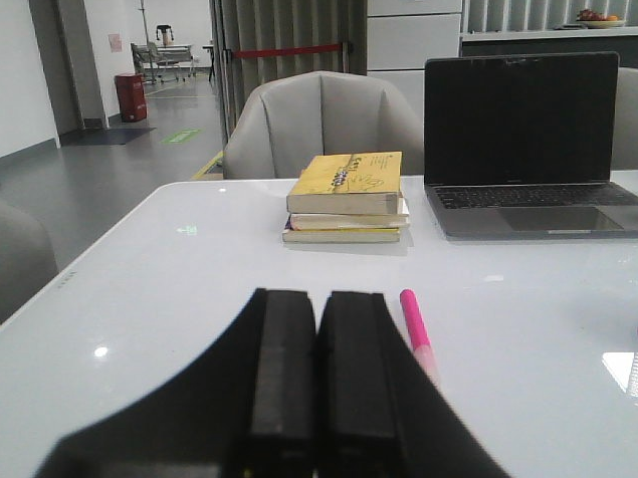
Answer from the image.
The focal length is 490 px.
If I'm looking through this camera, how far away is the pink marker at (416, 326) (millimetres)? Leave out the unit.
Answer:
444
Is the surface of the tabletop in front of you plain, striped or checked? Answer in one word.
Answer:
Plain
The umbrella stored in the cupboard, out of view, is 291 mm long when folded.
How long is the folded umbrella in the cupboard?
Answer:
The folded umbrella is 291 mm long.
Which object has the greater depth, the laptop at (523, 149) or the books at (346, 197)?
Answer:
laptop
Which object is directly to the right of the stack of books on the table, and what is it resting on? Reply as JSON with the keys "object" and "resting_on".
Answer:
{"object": "laptop", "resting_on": "white table"}
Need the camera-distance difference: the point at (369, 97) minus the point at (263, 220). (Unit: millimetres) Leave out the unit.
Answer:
422
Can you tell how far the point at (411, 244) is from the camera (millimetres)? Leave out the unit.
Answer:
637
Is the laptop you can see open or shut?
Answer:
The laptop is open.
